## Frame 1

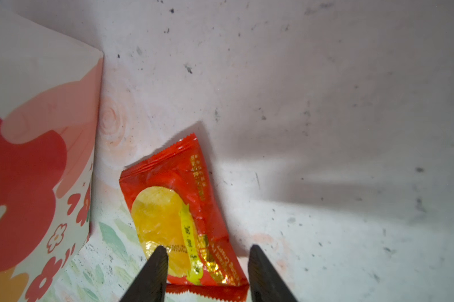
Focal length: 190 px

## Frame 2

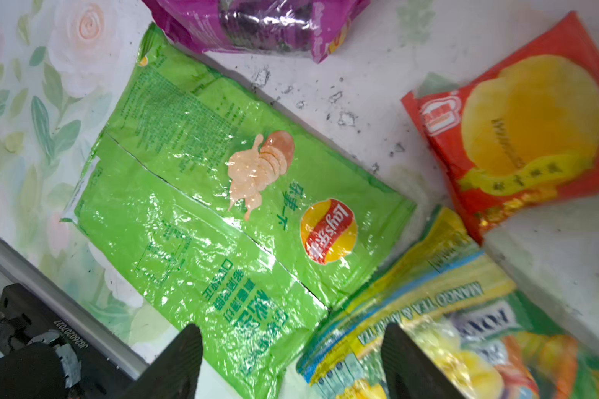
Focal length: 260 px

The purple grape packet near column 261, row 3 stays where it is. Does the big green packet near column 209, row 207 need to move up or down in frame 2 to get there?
Up
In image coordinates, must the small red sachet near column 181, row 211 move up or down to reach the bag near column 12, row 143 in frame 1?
Up
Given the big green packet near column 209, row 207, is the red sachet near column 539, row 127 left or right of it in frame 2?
Right
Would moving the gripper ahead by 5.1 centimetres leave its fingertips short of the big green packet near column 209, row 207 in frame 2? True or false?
True
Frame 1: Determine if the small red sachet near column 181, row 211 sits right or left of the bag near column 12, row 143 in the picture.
Right
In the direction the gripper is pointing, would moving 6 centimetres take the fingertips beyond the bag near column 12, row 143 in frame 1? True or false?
True
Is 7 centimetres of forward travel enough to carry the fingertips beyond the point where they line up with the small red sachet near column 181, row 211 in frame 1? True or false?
True
